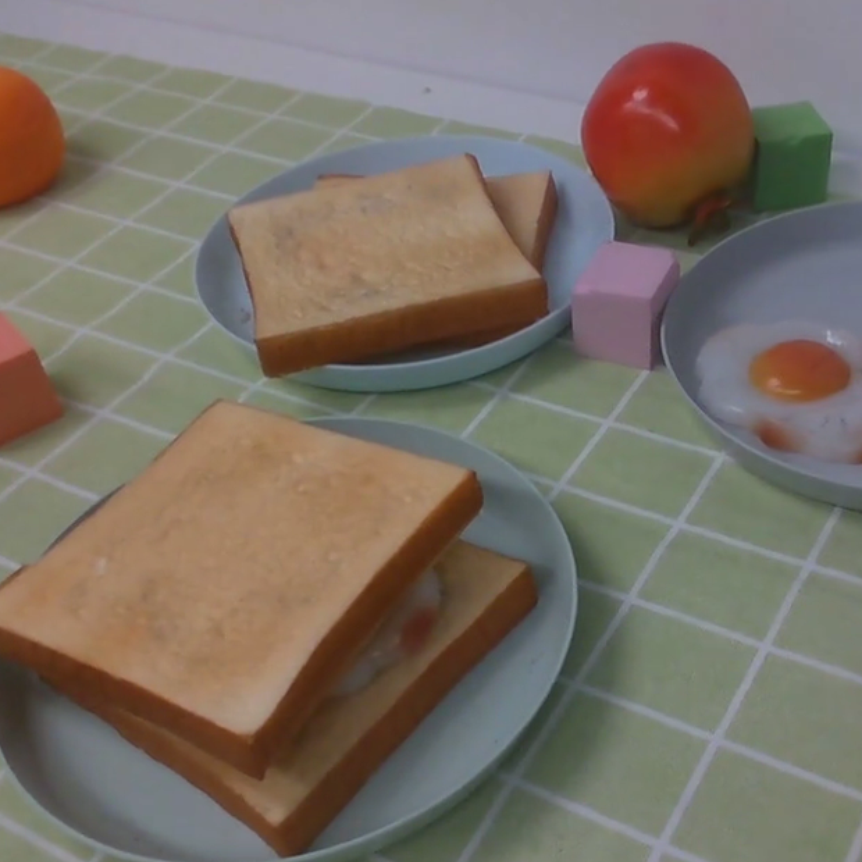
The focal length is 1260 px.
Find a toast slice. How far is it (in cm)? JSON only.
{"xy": [200, 608], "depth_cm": 37.6}
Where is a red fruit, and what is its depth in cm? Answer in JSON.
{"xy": [669, 114], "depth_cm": 53.1}
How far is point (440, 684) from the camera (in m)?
0.390
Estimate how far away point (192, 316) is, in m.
0.567
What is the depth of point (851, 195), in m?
0.596
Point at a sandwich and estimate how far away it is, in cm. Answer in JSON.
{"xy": [385, 267], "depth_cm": 51.7}
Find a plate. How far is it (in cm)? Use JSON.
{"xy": [89, 779], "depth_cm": 38.3}
